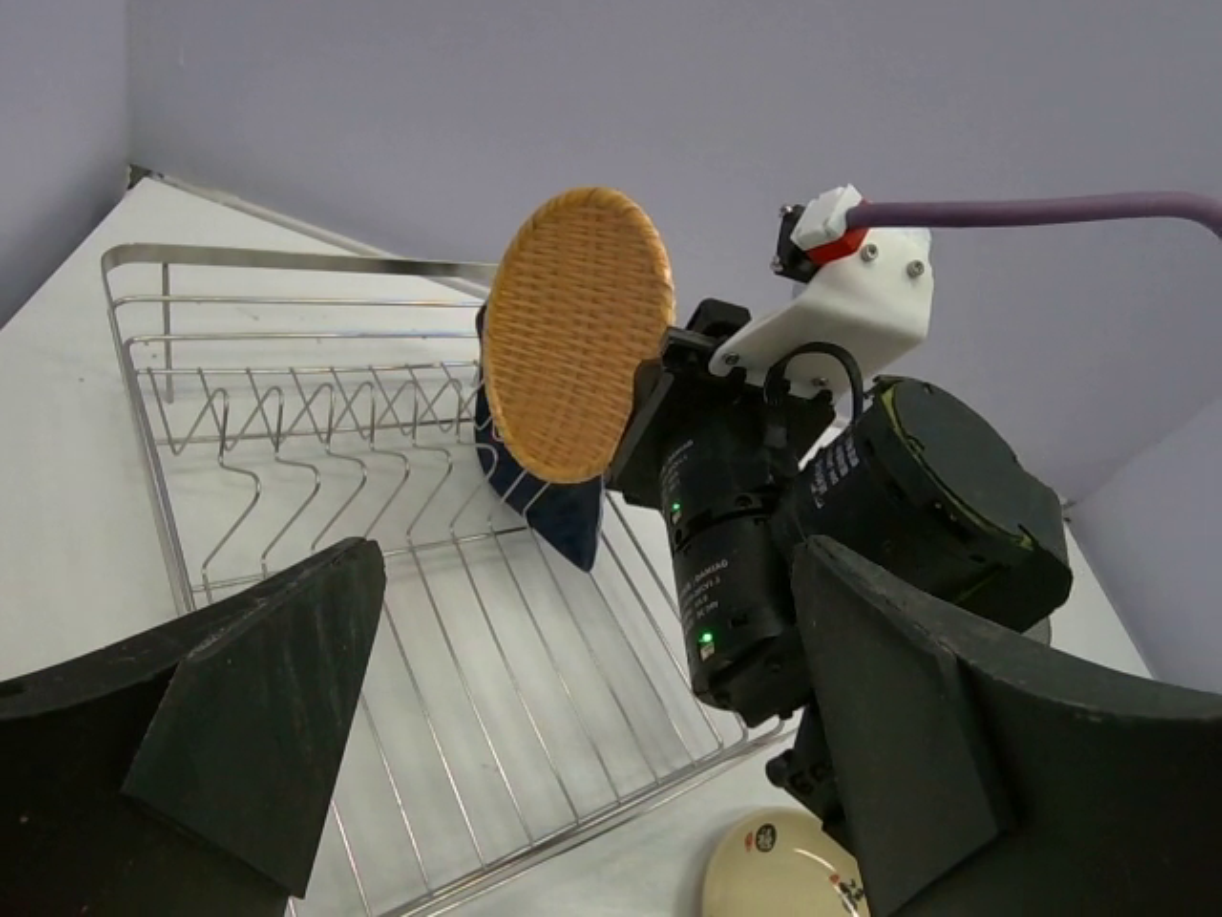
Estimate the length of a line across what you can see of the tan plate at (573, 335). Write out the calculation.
True span ≈ 15.9 cm
Opposite edges: (514, 454), (627, 200)
Span in pixels = √((627 − 514)² + (454 − 200)²) = 278 px
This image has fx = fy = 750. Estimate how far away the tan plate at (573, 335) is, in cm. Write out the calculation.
Depth = focal length × true span ÷ span in pixels = 750 × 15.9 ÷ 278 = 42.9 cm
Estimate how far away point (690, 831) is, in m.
0.459
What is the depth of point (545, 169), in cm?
68.3
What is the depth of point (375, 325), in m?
0.639
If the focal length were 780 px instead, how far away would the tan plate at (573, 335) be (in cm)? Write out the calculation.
Depth = focal length × true span ÷ span in pixels = 780 × 15.9 ÷ 278 = 44.6 cm
